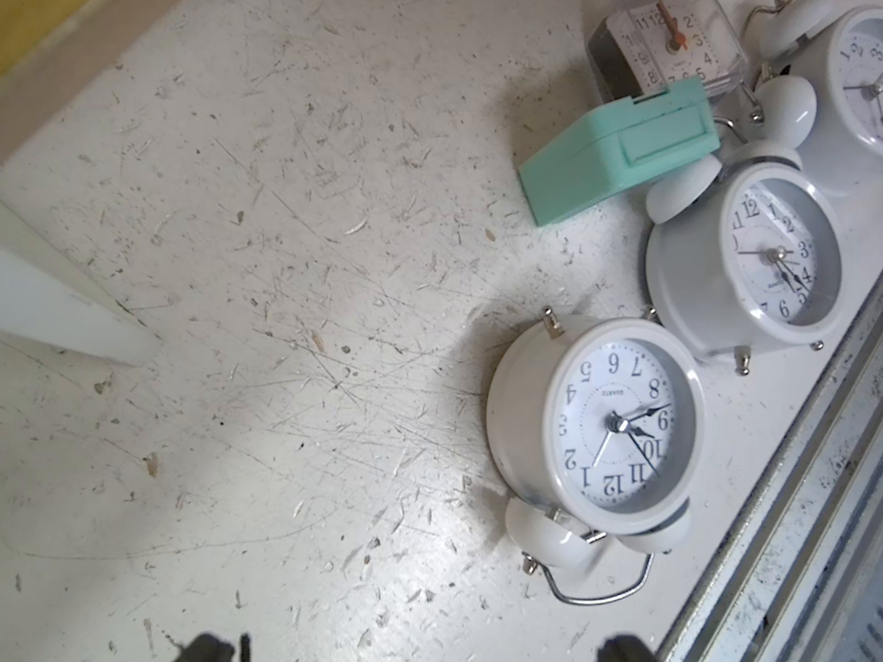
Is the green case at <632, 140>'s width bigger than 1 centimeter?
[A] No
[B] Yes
B
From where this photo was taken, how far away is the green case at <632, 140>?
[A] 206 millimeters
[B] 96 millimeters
A
